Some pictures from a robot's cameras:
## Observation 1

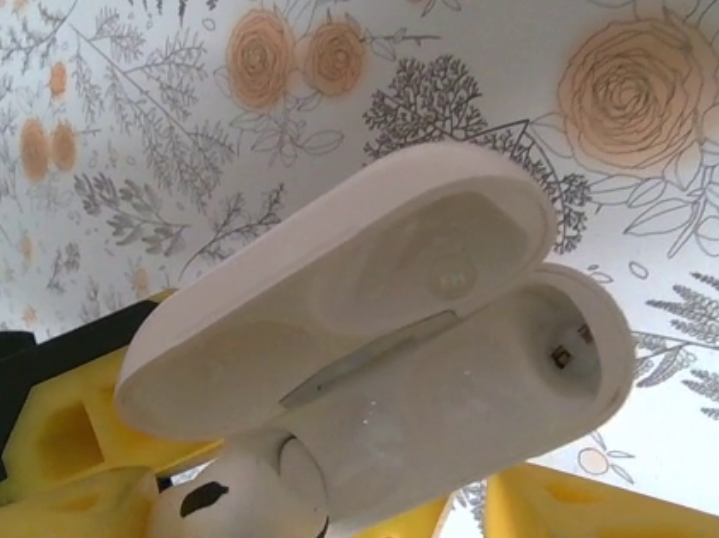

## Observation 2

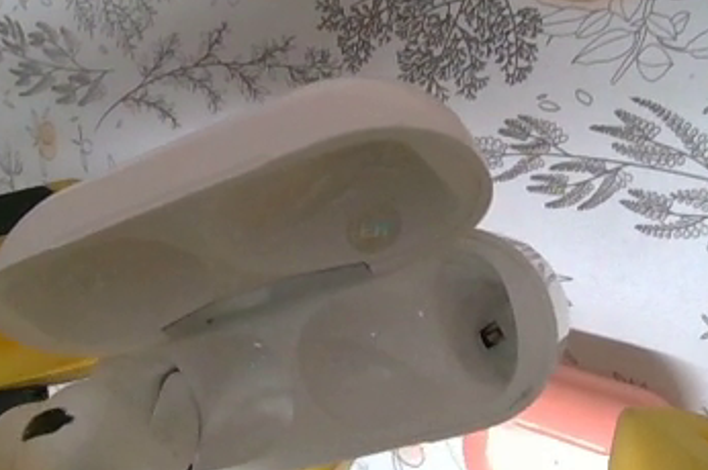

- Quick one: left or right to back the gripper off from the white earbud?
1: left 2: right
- 2
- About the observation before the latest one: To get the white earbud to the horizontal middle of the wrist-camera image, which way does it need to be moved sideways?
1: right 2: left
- 1
